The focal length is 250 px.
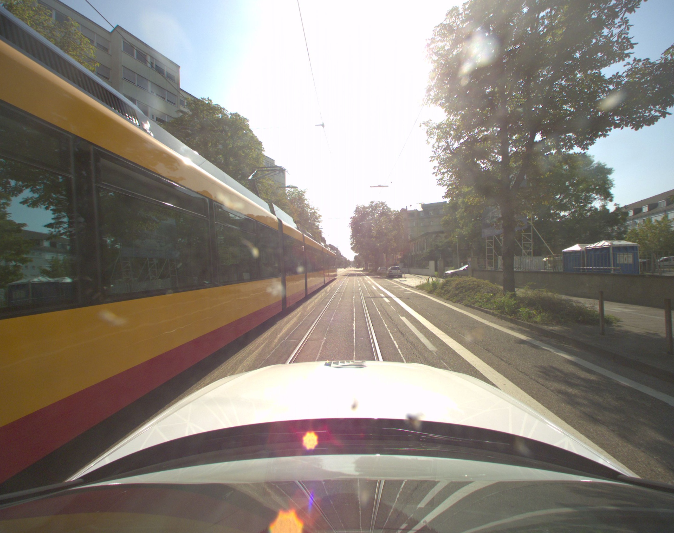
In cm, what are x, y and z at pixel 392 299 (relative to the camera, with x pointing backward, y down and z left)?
(-1128, 151, -228)

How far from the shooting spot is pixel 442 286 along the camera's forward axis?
43.7ft

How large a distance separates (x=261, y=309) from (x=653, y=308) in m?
11.3

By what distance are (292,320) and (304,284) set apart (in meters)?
3.64

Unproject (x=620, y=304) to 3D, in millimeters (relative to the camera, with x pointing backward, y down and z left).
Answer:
(-8354, 1286, -9237)

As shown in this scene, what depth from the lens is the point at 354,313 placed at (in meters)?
8.16

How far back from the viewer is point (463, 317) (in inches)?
296

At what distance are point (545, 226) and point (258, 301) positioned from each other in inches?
1471

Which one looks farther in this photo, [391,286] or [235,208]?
[391,286]

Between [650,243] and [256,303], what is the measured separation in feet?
229

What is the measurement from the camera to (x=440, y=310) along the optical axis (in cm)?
851

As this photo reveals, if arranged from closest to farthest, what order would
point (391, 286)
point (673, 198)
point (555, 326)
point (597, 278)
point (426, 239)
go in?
point (555, 326) → point (597, 278) → point (391, 286) → point (673, 198) → point (426, 239)

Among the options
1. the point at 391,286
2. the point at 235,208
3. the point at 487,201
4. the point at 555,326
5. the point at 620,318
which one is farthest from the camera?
the point at 391,286

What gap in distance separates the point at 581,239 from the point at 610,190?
21.9 feet

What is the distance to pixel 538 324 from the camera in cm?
621

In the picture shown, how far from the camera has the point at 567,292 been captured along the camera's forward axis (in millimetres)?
11039

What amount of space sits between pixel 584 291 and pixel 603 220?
26.9 meters

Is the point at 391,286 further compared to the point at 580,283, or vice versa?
the point at 391,286

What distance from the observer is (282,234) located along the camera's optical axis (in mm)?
7825

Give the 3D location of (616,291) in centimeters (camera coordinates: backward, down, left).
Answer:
(-896, 92, -977)

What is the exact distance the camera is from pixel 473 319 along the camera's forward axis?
23.7 ft

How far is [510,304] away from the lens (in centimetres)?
762
